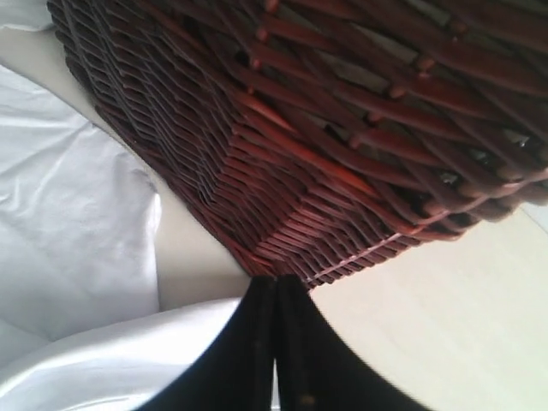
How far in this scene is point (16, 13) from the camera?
0.358 m

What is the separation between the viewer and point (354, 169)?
14.6cm

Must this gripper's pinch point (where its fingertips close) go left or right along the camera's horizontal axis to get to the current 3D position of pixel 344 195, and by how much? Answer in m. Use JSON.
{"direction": "right", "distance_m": 0.028}

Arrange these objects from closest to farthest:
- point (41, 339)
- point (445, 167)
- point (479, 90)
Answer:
point (479, 90), point (445, 167), point (41, 339)

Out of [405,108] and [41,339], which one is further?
[41,339]

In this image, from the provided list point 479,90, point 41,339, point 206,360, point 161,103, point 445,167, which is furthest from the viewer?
point 41,339

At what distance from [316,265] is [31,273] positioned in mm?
204

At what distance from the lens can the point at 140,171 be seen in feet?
1.119

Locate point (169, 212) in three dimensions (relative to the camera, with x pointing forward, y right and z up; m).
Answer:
(0.335, -0.080, -0.019)

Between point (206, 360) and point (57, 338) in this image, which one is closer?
point (206, 360)

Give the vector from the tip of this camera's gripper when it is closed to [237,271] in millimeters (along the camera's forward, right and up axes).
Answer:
(211, -28, -31)

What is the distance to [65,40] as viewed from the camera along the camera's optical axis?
30.3cm

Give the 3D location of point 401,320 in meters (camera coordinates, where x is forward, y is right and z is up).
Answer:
(0.349, 0.107, -0.108)

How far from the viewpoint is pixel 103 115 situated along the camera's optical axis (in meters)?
0.334

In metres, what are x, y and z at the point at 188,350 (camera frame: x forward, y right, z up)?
(0.305, -0.059, -0.116)

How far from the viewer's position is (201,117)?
0.661ft

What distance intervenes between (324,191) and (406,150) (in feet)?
0.172

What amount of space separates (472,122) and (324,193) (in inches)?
3.01

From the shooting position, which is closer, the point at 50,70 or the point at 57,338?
the point at 57,338

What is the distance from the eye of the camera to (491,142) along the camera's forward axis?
10.4 cm

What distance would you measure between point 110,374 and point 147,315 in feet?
0.143

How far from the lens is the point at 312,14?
0.364ft

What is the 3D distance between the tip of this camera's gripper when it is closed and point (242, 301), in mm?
23

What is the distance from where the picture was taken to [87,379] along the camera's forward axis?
285 millimetres

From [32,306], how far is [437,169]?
0.283 metres

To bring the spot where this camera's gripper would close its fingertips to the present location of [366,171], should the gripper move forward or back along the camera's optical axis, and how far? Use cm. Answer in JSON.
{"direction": "forward", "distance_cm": 2.3}

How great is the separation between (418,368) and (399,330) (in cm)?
3.2
